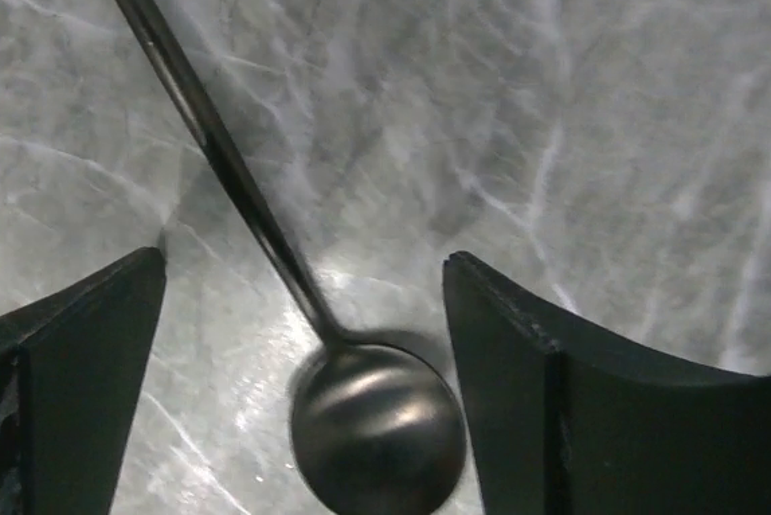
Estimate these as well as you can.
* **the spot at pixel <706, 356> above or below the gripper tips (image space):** below
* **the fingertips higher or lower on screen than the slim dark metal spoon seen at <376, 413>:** higher
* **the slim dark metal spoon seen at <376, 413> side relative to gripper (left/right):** right
